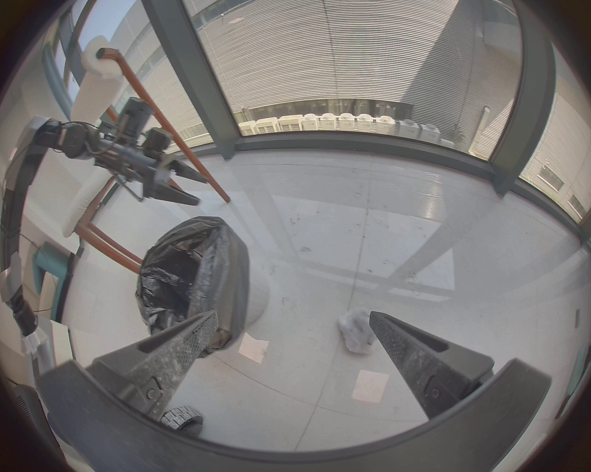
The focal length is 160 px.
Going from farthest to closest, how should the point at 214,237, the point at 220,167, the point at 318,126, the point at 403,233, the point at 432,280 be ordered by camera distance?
the point at 220,167
the point at 318,126
the point at 403,233
the point at 432,280
the point at 214,237

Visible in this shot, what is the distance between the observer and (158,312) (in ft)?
0.716

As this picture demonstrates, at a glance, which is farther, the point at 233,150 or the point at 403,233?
the point at 233,150

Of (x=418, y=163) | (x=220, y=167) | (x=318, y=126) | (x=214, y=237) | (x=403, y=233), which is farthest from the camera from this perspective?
(x=220, y=167)

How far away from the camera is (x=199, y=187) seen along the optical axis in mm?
787

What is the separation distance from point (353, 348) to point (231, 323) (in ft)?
0.889

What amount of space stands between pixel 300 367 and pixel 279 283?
0.750 ft

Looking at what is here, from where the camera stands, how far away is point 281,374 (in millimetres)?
318

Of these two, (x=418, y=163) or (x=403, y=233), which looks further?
(x=418, y=163)

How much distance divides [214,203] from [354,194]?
0.601 metres

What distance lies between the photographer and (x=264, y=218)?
566 millimetres

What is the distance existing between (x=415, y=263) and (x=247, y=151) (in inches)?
38.11

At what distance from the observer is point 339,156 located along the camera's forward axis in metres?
0.658

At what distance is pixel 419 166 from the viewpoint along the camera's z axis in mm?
542

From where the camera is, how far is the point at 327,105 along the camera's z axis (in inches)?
23.08

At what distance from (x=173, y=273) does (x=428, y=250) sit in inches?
25.77

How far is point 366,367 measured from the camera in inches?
11.38

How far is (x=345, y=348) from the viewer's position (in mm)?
324

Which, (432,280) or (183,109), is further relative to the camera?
(183,109)

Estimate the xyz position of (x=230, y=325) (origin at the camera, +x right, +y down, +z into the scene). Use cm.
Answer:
(-9.5, 13.0, 20.4)

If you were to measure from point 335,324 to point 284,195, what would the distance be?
47.0 centimetres

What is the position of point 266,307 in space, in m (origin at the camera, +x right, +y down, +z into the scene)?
(-0.081, 0.198, 0.414)

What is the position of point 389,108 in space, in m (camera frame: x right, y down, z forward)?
(0.397, -0.538, 0.498)
